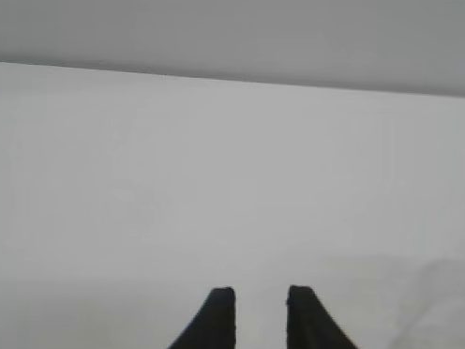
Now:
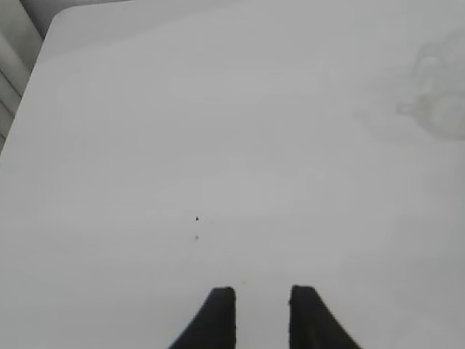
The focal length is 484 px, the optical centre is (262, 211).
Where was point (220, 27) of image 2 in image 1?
[18, 150]
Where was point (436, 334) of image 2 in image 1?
out of view
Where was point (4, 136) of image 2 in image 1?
out of view
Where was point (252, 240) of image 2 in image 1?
out of view
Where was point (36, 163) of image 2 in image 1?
out of view
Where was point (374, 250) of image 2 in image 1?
out of view
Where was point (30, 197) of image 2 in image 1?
out of view
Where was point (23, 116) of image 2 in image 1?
out of view
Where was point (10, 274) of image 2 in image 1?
out of view
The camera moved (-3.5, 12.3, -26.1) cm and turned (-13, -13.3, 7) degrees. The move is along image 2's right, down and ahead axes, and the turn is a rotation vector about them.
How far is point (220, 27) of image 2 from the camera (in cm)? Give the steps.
Match in image 1: (18, 150)
Lens distortion: small
Corrected for the turn = (18, 150) rotated by (13, 13.3, -7) degrees = (127, 67)
Shift in x = 127 - 220 = -93 px
Pixels from centre = 127 - 262 = -135 px
Depth = (focal length * move right - pixels from centre * move ahead) / shift = (484 * (-3.5) - (-135) * (-26.1)) / (-93) = (-1694 - 3523.5) / (-93) = -5217.5 / (-93) = 56.1 cm
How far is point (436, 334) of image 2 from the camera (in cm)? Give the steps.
Match in image 1: out of view, so can't triangulate
Estimated depth ~ 33.8 cm
